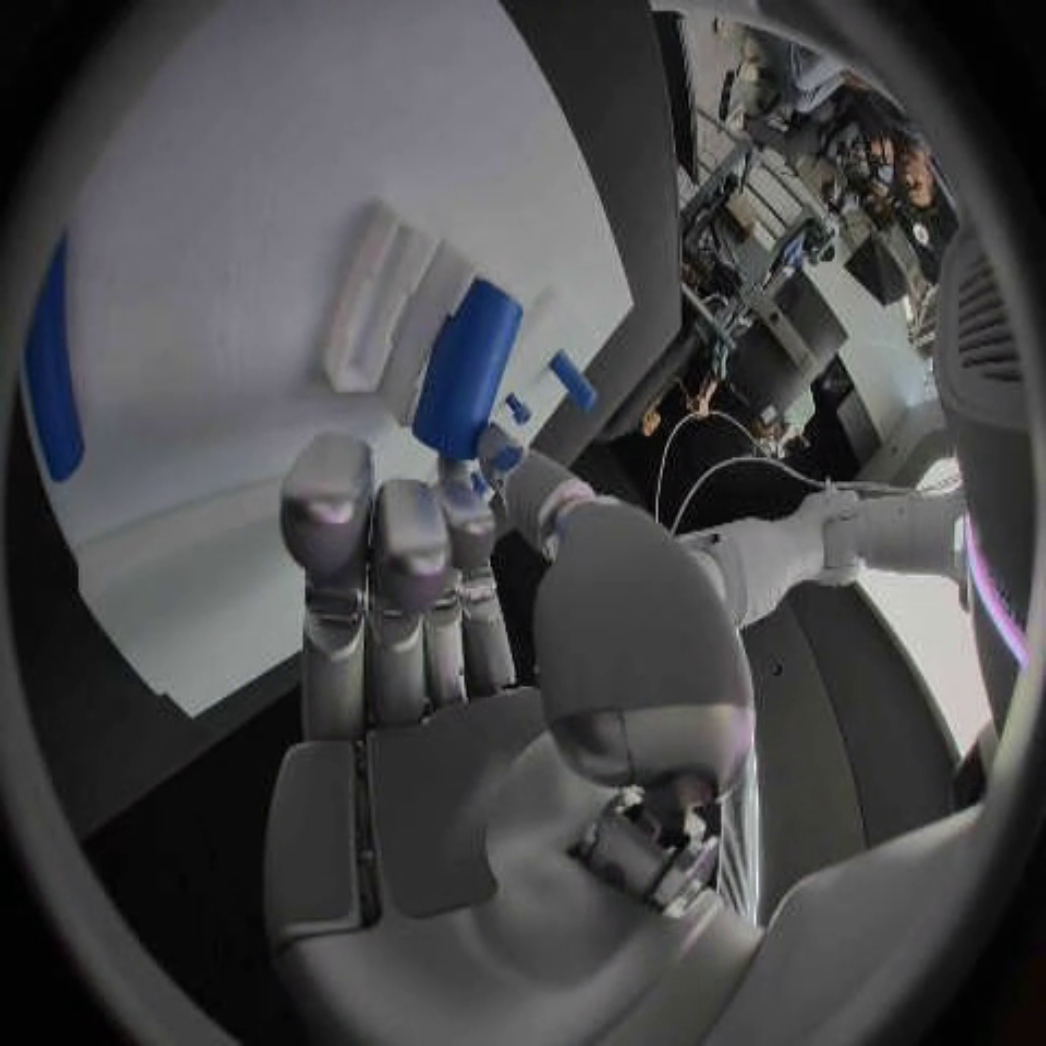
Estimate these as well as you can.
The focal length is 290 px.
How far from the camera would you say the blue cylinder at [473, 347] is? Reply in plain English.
The distance between the lens and the blue cylinder at [473, 347] is 10.9 cm.
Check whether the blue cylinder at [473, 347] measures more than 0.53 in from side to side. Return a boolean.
True
